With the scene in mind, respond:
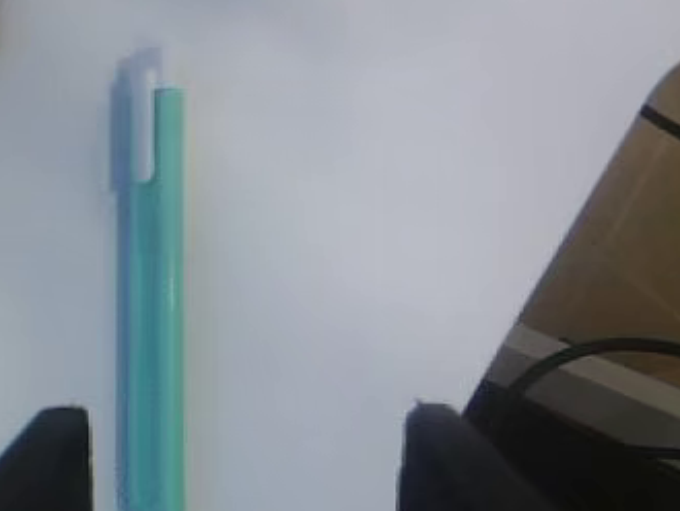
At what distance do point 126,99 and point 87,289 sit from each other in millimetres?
53

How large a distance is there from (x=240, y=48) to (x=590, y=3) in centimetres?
11.9

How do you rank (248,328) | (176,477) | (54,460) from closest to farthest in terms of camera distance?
1. (54,460)
2. (176,477)
3. (248,328)

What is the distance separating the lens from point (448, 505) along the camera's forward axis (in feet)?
0.330

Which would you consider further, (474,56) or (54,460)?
(474,56)

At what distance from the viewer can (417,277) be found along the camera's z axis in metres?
0.298

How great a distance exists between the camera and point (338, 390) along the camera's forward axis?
285mm

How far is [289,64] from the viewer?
288 millimetres

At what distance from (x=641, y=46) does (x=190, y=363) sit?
0.179 meters

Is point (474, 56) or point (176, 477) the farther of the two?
point (474, 56)

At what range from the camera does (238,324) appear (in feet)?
0.906

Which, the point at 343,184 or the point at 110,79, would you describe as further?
the point at 343,184

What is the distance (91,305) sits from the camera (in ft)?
0.856

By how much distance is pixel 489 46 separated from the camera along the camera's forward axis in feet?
1.032

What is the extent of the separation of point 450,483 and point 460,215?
20.9 cm

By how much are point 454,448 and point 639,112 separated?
0.249 m

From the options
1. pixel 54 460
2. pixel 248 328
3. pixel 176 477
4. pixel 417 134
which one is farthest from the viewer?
pixel 417 134

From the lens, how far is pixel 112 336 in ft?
0.861

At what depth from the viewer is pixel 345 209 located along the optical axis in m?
0.291

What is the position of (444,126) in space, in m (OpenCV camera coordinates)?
(0.031, -0.038, 0.306)

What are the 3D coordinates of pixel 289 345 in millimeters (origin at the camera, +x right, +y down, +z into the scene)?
(-14, 25, 281)

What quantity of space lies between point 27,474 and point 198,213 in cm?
18.1

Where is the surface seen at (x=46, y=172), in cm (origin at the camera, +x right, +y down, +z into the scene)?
(-7.7, -2.2, 25.9)
